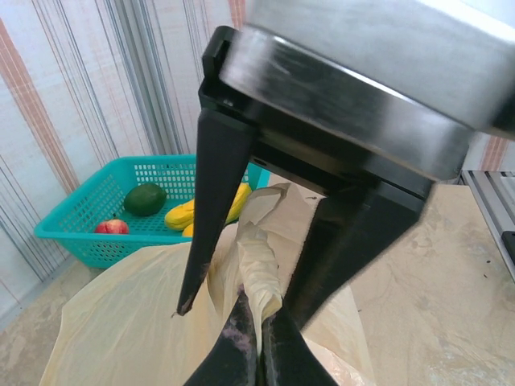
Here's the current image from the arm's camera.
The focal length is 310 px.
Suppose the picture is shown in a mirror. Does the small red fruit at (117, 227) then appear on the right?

yes

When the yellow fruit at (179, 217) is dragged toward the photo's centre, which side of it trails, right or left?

left

